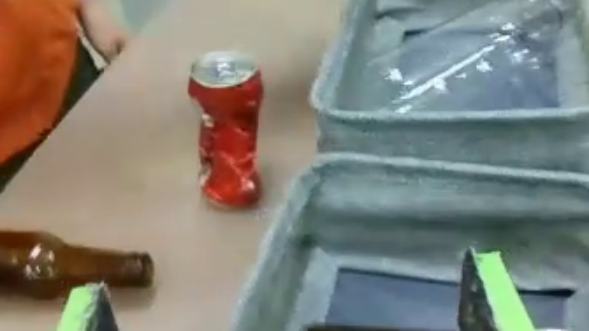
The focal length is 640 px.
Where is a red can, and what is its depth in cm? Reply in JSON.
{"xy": [225, 81], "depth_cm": 45.2}
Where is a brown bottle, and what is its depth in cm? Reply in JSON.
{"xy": [34, 264], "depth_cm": 44.7}
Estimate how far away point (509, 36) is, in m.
0.541
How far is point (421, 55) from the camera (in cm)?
54.1
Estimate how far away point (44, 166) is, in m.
0.613
